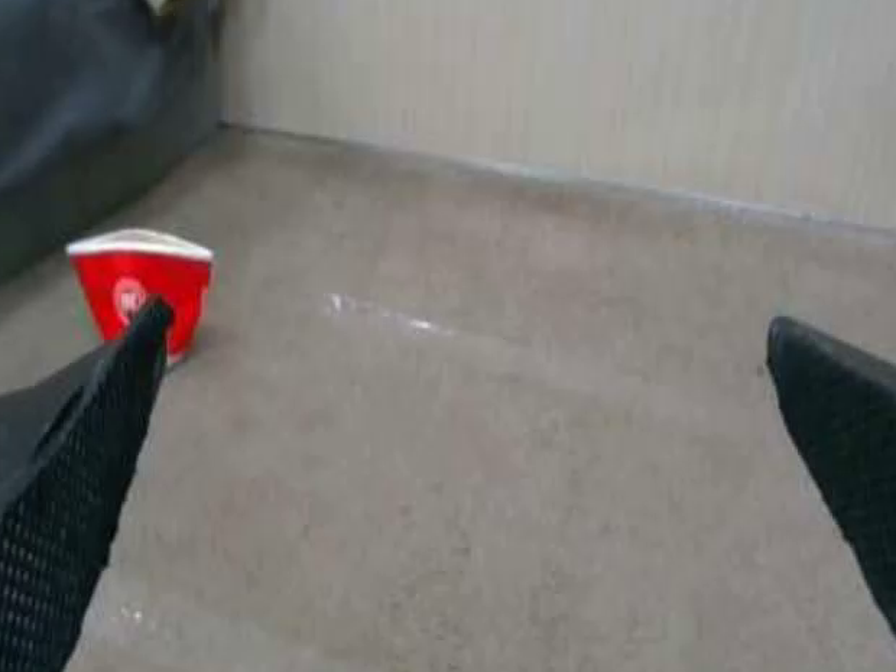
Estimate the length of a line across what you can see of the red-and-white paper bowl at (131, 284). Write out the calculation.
Physical span: about 13.3 cm
Edges: (76, 268), (203, 306)
Apparent span = sqrt((203 - 76)^2 + (306 - 268)^2) = 133 px
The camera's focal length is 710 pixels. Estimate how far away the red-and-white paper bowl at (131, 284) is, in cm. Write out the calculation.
Depth = focal length * physical span / apparent span = 710 * 13.3 / 133 = 71.0 cm
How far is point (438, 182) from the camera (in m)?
1.14
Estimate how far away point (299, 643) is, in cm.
51.6
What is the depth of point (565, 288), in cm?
90.8
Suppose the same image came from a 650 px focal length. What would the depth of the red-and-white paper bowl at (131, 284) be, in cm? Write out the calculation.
Depth = focal length * physical span / apparent span = 650 * 13.3 / 133 = 65.0 cm
